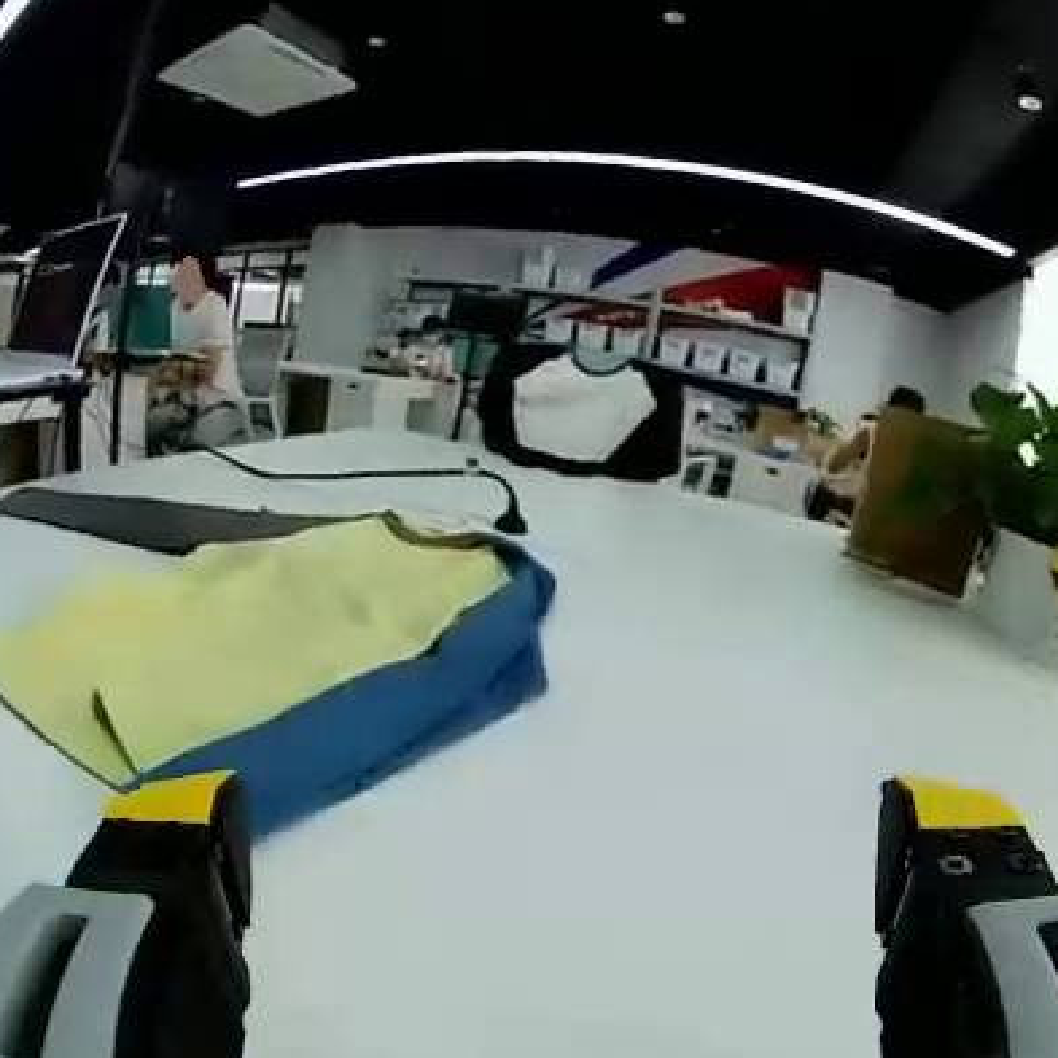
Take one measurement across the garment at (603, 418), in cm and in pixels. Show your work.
Actual span ≈ 46.2 cm
Edges: (479, 394), (680, 433)
Apparent span = √((680 − 479)² + (433 − 394)²) = 205 px
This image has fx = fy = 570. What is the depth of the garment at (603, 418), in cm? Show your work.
Distance from the camera = focal length × actual span / apparent span = 570 × 46.2 / 205 = 128.5 cm
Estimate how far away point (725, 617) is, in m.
0.489
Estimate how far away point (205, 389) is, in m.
2.026
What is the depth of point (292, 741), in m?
0.208
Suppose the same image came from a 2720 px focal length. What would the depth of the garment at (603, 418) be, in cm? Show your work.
Distance from the camera = focal length × actual span / apparent span = 2720 × 46.2 / 205 = 613.0 cm
